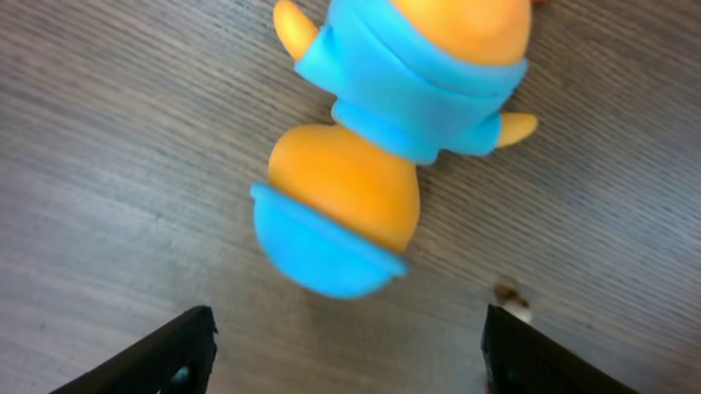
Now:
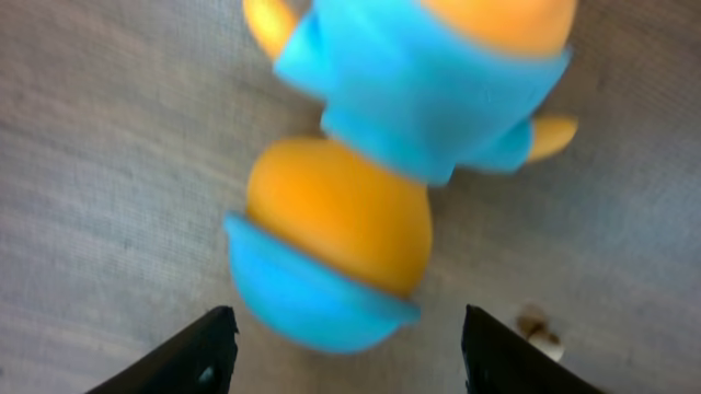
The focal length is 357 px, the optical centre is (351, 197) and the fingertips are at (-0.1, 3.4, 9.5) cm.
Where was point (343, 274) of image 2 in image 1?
[349, 230]
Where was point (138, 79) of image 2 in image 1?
[176, 70]
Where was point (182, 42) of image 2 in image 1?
[215, 40]
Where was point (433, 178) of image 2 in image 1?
[421, 159]
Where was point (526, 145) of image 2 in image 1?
[494, 132]
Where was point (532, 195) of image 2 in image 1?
[506, 177]
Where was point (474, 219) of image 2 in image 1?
[456, 195]
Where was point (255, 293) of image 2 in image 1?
[276, 248]
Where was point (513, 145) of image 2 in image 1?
[485, 133]
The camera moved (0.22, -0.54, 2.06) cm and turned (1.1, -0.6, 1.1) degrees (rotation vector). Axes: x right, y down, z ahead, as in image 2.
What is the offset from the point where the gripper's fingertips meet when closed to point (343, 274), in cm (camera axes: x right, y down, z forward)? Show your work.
Match in image 1: (349, 230)
Lens distortion: small
Without the rotation = (349, 230) rotated by (-1.1, 0.6, -1.1) degrees = (353, 237)
Shift in y = 237 - 274 = -37 px
Pixels from centre = 237 - 197 = 40 px
Depth = (focal length * move down - pixels from centre * move ahead) / shift = (357 * (-0.54) - 40 * 2.06) / (-37) = (-192.78 - 82.4) / (-37) = -275.18 / (-37) = 7.4 cm
Right of the camera = (x - centre x) * depth / focal length = (343 - 351) * 7.4 / 357 = -0.2 cm
Down from the camera = (y - centre y) * depth / focal length = (274 - 197) * 7.4 / 357 = 1.6 cm
From the fingertips = (right, down, depth) - fingertips = (-0.2, 1.6, 7.4) - (-0.1, 3.4, 9.5) = (-0.1, -1.8, -2.1) cm
Between the fingers? no
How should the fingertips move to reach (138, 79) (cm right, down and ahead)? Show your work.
Match in image 1: (176, 70)
Lens distortion: small
Without the rotation = (176, 70) rotated by (-1.1, 0.6, -1.1) degrees = (179, 82)
Shift in x = 179 - 138 = 41 px
Pixels from centre = 179 - 351 = -172 px
Depth = (focal length * move right - pixels from centre * move ahead) / shift = (357 * 0.22 - (-172) * 2.06) / 41 = (78.54 - (-354.32)) / 41 = 432.86 / 41 = 10.6 cm
Right of the camera = (x - centre x) * depth / focal length = (138 - 351) * 10.6 / 357 = -6.3 cm
Down from the camera = (y - centre y) * depth / focal length = (79 - 197) * 10.6 / 357 = -3.5 cm
From the fingertips = (right, down, depth) - fingertips = (-6.3, -3.5, 10.6) - (-0.1, 3.4, 9.5) = (-6.2, -6.9, 1.1) cm
Between the fingers? no
